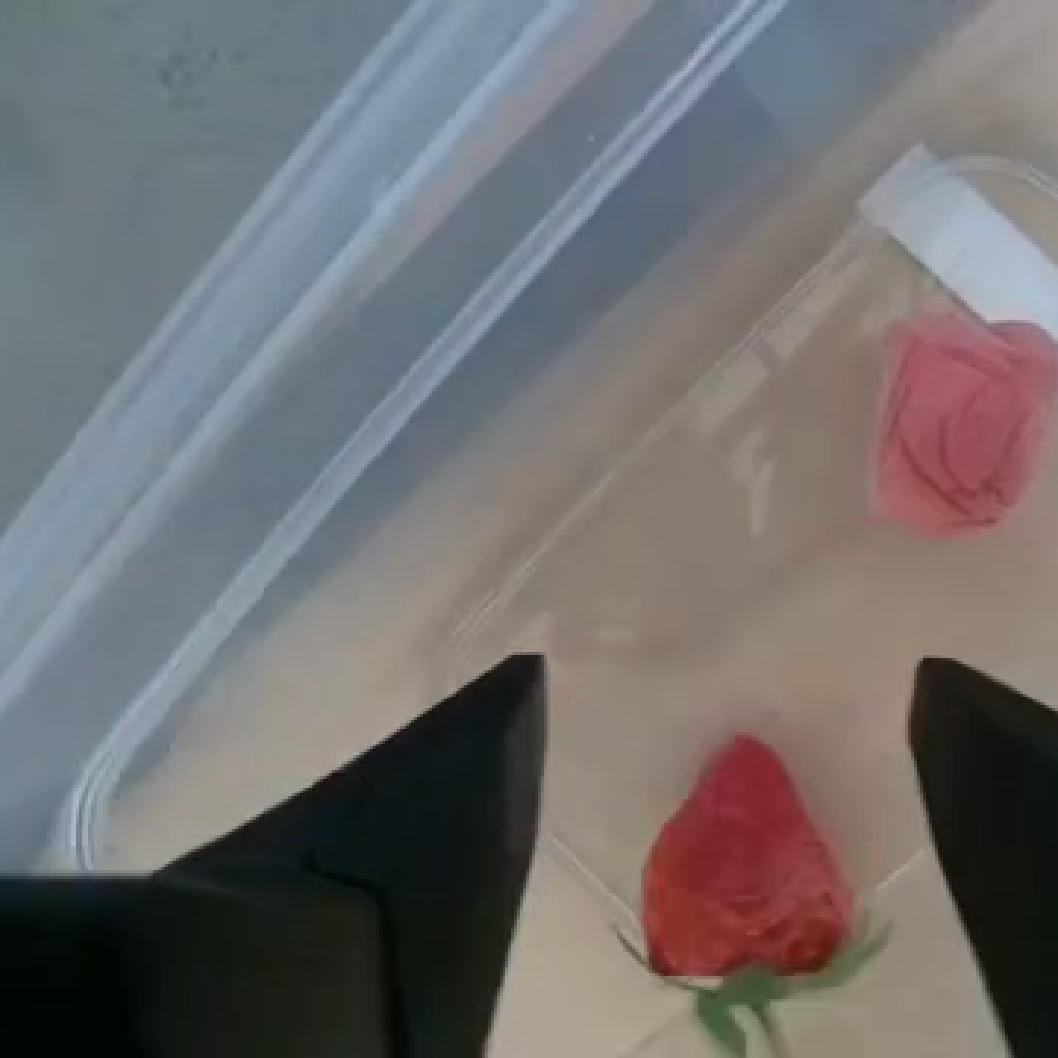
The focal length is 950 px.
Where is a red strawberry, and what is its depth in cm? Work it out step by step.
Pixel: (742, 883)
Opposite edges: (747, 736), (747, 965)
Size in pixels = 965 - 736 = 229 px
True size ≈ 3.5 cm
Depth = focal length · true size / size in pixels = 950 · 3.5 / 229 = 14.5 cm
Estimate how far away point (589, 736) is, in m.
0.157
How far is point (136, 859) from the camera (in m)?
0.180
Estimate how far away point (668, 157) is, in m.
0.139
